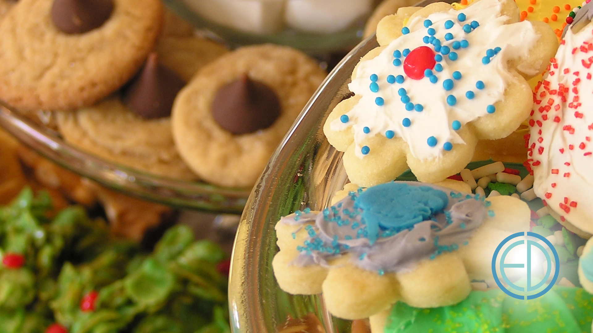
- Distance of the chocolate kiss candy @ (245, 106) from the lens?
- 24.6 centimetres
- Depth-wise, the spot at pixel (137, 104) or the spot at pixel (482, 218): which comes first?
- The spot at pixel (482, 218)
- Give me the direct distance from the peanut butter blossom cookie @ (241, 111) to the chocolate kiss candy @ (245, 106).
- 0.3 centimetres
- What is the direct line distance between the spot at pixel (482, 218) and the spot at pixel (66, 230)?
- 21.3 centimetres
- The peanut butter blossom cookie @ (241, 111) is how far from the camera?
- 24.8 centimetres
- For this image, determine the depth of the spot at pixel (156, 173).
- 26.5 centimetres
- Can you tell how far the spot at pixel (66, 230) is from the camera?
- 30.7 centimetres
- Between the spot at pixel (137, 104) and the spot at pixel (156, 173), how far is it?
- 2.6 centimetres
